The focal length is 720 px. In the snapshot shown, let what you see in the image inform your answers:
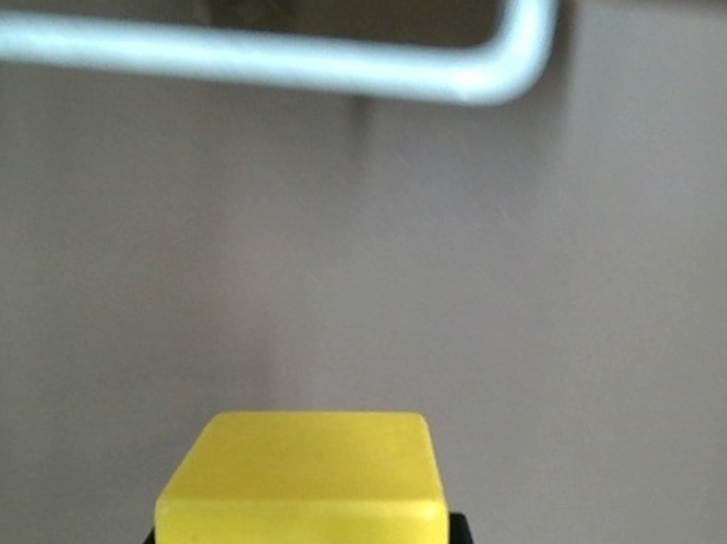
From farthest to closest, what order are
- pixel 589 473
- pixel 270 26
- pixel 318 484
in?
pixel 589 473, pixel 270 26, pixel 318 484

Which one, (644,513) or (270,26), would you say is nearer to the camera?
(270,26)

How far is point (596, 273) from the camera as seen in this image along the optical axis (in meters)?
0.352

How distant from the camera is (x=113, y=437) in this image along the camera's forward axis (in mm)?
348

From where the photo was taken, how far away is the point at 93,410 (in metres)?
0.345

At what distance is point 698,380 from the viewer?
366 mm

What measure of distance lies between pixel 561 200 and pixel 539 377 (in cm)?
8.9

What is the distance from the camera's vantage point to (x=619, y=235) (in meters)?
0.350

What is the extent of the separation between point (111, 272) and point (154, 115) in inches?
2.96

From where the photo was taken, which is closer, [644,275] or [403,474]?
[403,474]

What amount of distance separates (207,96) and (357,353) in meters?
0.139

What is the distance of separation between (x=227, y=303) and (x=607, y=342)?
190 millimetres

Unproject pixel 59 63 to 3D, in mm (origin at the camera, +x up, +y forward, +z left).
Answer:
(92, 317, 134)

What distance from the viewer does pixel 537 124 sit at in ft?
1.108

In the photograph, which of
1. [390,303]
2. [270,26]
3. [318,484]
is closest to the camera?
[318,484]

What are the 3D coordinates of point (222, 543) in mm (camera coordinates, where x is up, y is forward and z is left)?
(-46, 119, 24)

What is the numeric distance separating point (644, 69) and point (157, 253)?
245 mm

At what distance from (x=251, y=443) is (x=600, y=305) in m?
0.252

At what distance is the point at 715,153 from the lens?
346 mm

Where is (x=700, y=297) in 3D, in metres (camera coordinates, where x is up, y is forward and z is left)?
(-0.013, 0.358, -0.170)

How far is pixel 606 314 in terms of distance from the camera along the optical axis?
0.356 m

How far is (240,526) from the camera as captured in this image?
11.9cm

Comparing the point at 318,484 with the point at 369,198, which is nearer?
the point at 318,484
